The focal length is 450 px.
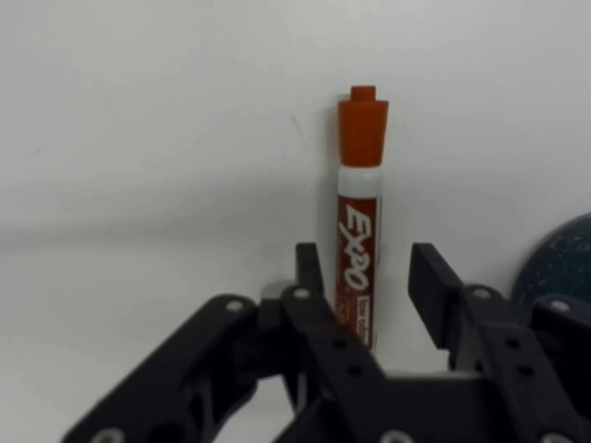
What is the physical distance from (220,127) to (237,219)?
0.123 ft

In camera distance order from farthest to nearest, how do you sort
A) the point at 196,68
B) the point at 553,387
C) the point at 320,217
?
1. the point at 320,217
2. the point at 196,68
3. the point at 553,387

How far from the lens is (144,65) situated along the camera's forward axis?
0.17 m

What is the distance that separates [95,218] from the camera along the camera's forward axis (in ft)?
0.59

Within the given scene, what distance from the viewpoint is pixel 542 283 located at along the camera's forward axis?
19.0 centimetres

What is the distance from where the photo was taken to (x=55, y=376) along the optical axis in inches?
7.62

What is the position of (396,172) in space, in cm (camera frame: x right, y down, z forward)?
(4.2, -2.0, 18.7)

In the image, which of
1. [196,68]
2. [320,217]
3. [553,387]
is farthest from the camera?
[320,217]

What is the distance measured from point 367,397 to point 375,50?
0.446 ft

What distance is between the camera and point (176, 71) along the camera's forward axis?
0.17 metres

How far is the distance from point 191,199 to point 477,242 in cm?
12.4

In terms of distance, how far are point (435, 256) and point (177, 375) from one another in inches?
3.80

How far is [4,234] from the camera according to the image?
6.95 inches

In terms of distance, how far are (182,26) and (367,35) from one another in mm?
69

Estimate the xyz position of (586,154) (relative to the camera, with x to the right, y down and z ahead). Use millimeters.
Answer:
(123, -28, 195)

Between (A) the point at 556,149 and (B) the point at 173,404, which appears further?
(A) the point at 556,149

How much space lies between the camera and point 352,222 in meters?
0.17

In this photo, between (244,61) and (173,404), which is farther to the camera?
(244,61)

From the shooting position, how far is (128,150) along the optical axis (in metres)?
0.17

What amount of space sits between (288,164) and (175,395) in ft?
0.37

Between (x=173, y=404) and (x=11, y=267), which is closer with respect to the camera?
(x=173, y=404)

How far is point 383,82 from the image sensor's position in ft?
0.58

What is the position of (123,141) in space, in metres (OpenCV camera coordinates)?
(-0.067, -0.031, 0.173)
